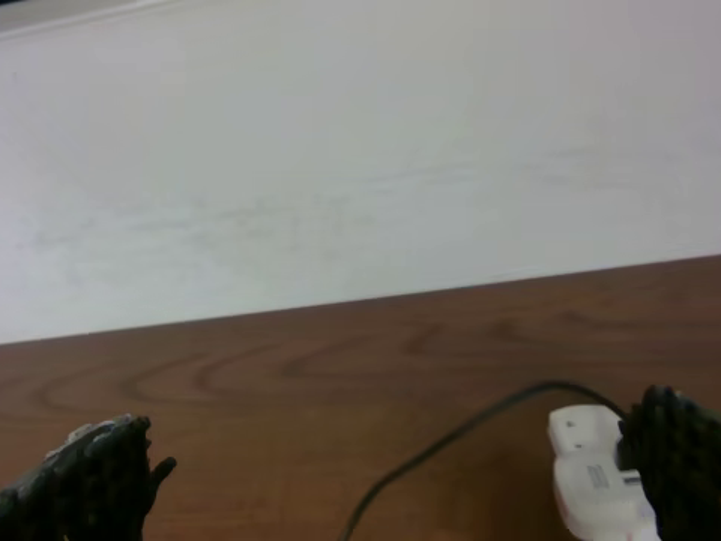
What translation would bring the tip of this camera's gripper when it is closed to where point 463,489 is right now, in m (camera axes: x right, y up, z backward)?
(0.080, -0.140, -0.292)

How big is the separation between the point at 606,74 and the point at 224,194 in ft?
1.33

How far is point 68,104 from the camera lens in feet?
1.63

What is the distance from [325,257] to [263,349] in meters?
0.13

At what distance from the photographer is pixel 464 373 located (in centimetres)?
48.5

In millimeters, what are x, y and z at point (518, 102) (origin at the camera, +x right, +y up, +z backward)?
(155, 164, -470)

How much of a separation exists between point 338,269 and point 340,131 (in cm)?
16.8

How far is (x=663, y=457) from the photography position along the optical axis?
81 mm

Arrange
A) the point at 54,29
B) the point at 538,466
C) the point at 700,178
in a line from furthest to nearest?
1. the point at 700,178
2. the point at 54,29
3. the point at 538,466

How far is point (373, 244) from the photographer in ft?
1.86

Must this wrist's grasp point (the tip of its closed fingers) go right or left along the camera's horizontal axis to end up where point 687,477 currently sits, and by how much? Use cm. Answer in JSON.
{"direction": "right", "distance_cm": 4.9}

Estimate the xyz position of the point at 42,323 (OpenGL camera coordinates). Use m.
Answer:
(-0.428, -0.072, -0.663)

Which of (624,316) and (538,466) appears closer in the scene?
(538,466)

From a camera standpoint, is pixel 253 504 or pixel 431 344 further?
pixel 431 344

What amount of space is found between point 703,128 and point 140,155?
57.9cm

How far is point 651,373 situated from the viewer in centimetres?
44.4

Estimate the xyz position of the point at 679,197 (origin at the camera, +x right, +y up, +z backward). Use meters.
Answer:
(0.345, 0.079, -0.514)

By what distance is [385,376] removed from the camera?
0.50 meters

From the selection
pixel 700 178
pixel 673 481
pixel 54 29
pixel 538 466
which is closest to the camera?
pixel 673 481

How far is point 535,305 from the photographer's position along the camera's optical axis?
21.52 inches

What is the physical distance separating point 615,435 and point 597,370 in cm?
10.0

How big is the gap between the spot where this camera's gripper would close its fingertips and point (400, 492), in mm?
335

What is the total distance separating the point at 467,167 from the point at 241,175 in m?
0.24

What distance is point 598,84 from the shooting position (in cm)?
45.7

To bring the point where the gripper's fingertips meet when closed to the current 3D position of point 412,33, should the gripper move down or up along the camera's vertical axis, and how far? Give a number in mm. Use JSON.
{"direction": "up", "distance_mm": 252}

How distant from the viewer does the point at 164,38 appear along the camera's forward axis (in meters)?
0.46

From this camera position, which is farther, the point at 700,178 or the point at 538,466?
the point at 700,178
